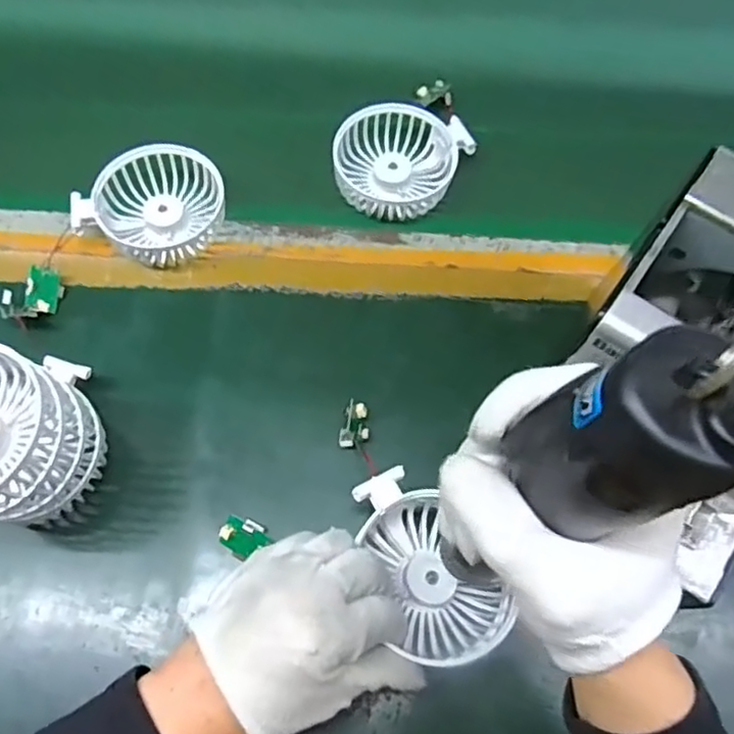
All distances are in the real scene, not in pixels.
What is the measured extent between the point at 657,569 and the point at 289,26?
49.4 cm

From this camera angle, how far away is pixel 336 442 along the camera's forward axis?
41.6 cm

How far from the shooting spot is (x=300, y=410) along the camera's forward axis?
0.426 metres

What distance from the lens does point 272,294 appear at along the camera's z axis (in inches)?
18.00

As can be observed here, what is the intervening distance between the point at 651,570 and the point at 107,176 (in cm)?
41.9

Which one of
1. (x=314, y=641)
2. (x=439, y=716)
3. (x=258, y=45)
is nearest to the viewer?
(x=314, y=641)

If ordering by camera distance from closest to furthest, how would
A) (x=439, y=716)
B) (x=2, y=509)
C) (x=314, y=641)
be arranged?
(x=314, y=641) < (x=2, y=509) < (x=439, y=716)

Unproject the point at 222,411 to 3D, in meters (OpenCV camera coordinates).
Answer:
(-0.098, 0.031, 0.428)

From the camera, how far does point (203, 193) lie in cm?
47.1

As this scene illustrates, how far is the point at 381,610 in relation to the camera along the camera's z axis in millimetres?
307

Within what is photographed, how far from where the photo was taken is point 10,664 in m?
0.354

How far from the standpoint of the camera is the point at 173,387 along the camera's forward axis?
433 millimetres

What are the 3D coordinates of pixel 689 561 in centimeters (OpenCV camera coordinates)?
(15.6, 9.7, 32.9)

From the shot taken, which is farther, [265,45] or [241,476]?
[265,45]

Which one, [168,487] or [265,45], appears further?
[265,45]

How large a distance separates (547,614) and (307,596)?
12.1 cm

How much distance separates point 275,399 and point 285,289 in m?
0.081

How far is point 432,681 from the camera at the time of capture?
0.366 m

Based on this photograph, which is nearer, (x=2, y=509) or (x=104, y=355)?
(x=2, y=509)

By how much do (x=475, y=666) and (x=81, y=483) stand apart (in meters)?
0.250

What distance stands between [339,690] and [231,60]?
46.7cm

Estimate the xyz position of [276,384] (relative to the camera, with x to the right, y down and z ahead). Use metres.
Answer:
(-0.063, 0.013, 0.435)

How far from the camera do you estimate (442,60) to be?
56.6cm
